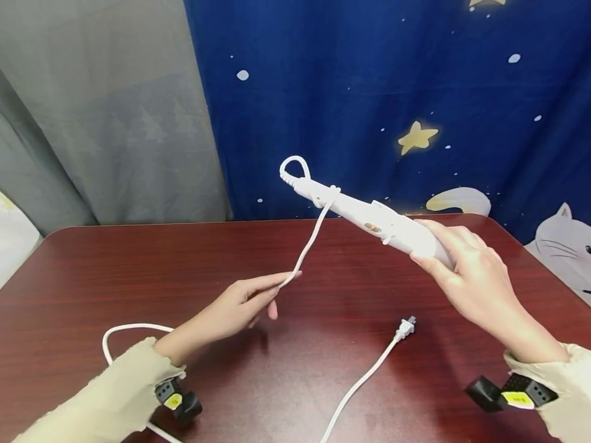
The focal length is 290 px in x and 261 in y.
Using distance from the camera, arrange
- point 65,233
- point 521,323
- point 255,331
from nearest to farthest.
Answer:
point 521,323
point 255,331
point 65,233

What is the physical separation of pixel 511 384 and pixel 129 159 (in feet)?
2.133

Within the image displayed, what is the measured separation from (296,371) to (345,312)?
0.128 m

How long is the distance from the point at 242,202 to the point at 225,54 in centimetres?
30.2

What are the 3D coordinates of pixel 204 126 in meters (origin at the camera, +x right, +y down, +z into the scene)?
(-0.157, -0.183, 0.493)

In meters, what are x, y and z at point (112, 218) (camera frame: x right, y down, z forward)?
(-0.413, -0.009, 0.632)

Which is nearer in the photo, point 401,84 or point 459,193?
point 401,84

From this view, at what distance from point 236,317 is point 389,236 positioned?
0.667 ft

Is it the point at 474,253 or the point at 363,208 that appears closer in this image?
the point at 474,253

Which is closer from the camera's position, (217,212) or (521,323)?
(521,323)

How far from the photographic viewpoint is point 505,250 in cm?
62.1

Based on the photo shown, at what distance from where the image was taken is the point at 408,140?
56.2 cm

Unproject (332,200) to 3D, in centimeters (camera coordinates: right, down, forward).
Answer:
(4.1, -2.7, 33.0)

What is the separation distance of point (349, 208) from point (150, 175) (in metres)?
0.434

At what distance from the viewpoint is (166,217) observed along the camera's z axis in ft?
2.125

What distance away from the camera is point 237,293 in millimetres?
343

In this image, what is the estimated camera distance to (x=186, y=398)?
1.008ft

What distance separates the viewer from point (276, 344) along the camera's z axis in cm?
42.5

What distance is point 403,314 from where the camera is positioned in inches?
18.94

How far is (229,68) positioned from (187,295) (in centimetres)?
41.1

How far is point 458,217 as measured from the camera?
0.712m

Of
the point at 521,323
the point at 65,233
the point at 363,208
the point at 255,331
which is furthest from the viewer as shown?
the point at 65,233

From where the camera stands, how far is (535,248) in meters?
0.600
